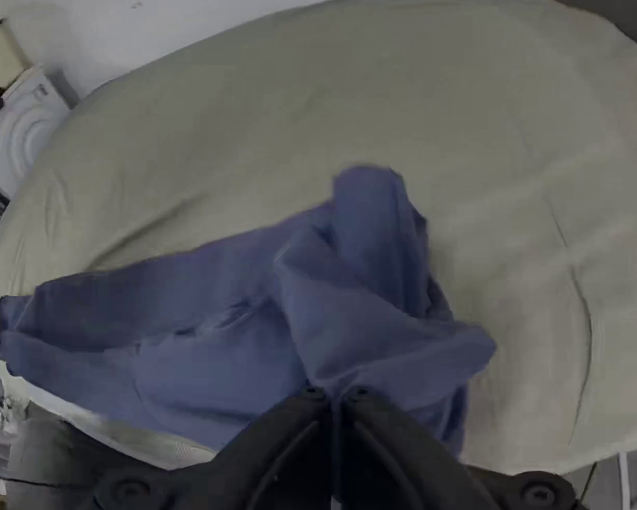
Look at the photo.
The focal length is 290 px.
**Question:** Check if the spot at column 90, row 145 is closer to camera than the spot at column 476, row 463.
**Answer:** no

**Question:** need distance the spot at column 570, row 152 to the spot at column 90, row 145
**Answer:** 0.911 metres

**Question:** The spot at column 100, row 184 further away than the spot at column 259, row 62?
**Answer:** no

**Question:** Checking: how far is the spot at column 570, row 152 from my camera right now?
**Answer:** 0.225 metres

